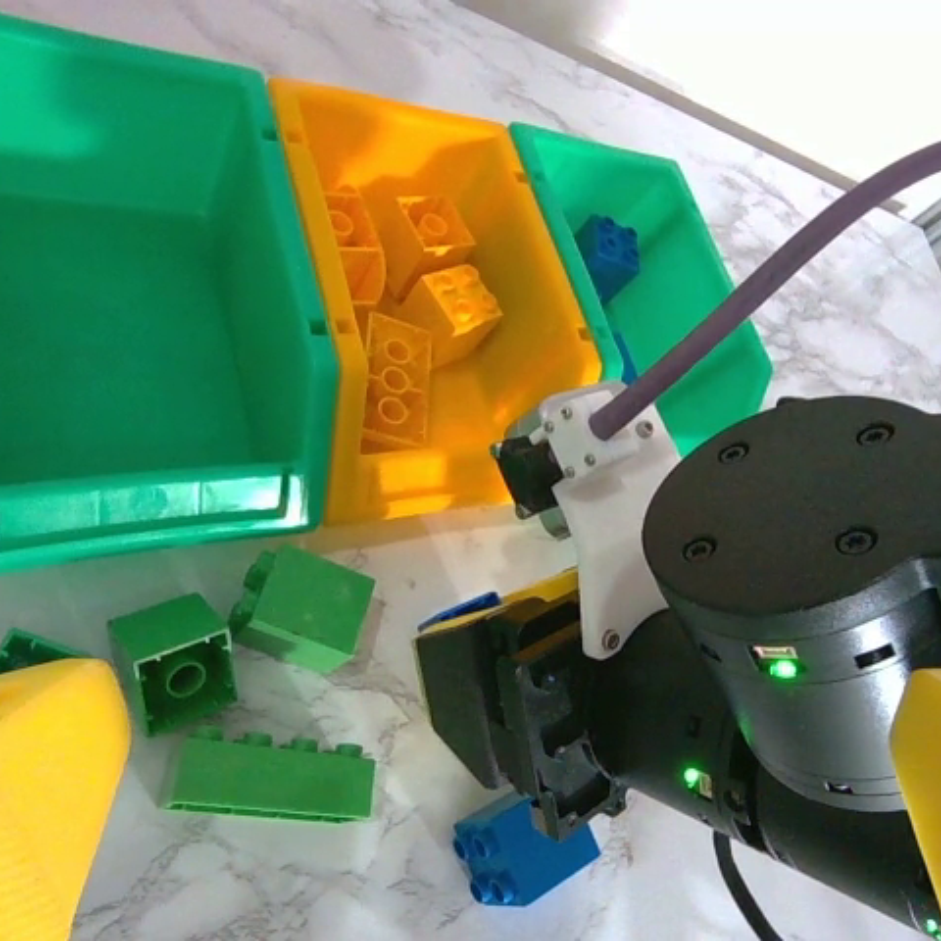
After rotating the image a quarter turn to the right, would the green brick at (300, 608) sit above or below the binned blue brick at (606, 244)?
above

Would moving the gripper leftward in the image take it from the long green lego at (244, 775) toward the binned blue brick at (606, 244)?
no

For someone facing the lens head-on, which arm, left or right, could reach the green brick at (300, 608) without crossing their body?
right

In a depth image where larger numbers mean farther from the camera, which would have the smaller value, the binned blue brick at (606, 244) or the long green lego at (244, 775)?
the long green lego

If the arm drove the camera straight at either of the binned blue brick at (606, 244) or the long green lego at (244, 775) at the same speed, which would leave less time to stop before impact?
the long green lego

Going by the picture, should the long green lego at (244, 775) be shifted right or left to make it more off-centre?
left

